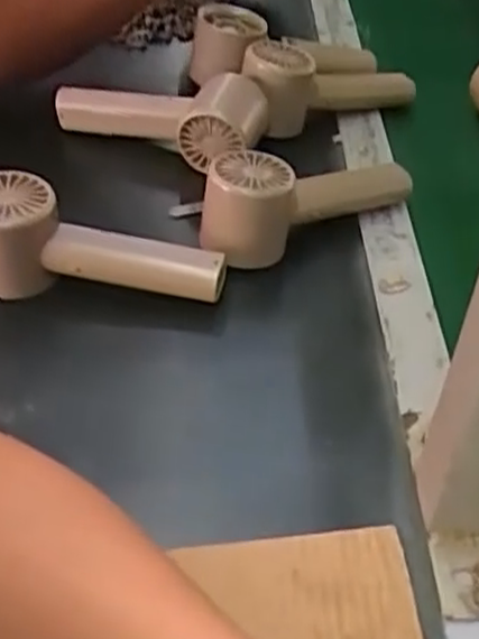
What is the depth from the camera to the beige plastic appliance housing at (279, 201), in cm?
58.4
